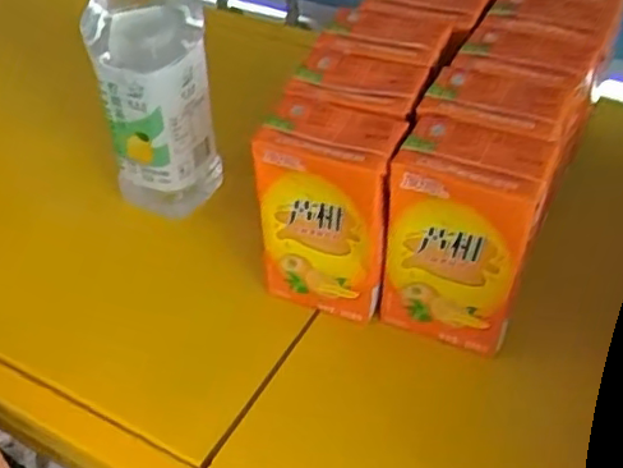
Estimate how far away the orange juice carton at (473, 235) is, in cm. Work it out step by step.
Edge pixels: (483, 128), (420, 333)
Physical size ≈ 10.6 cm
Apparent size = sqrt((483 - 420)^2 + (333 - 128)^2) = 214 px
Focal length ≈ 720 px
Distance = focal length * physical size / apparent size = 720 * 10.6 / 214 = 35.7 cm
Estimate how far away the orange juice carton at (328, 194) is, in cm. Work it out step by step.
Edge pixels: (331, 103), (331, 313)
Physical size ≈ 11.0 cm
Apparent size = 313 - 103 = 210 px
Distance = focal length * physical size / apparent size = 720 * 11.0 / 210 = 37.7 cm
